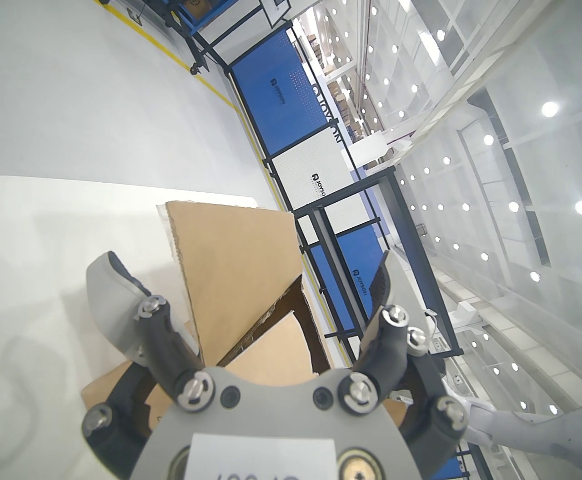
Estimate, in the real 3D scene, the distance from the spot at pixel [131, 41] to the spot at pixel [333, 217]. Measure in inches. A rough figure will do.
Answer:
Best guess: 105 in.
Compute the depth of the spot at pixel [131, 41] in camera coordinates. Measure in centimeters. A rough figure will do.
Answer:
Maybe 142 cm.
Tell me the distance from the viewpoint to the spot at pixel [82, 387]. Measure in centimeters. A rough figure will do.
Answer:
19 cm from the camera.
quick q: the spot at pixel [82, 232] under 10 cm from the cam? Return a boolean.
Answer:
false
